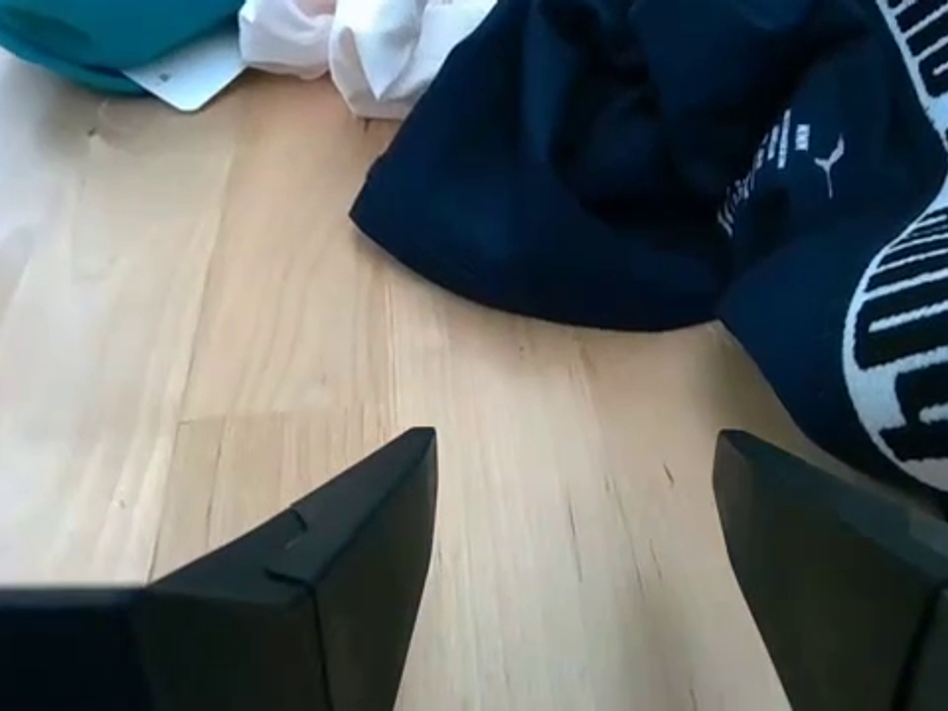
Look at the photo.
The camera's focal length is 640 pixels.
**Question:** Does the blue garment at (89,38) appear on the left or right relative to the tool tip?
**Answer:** Left.

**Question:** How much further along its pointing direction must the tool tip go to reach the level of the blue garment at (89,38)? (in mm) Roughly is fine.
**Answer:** 134 millimeters.

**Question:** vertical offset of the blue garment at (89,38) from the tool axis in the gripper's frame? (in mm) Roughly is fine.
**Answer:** 80 millimeters up.

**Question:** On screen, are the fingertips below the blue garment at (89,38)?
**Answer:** Yes.

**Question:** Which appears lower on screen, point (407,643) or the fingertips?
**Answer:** Point (407,643).

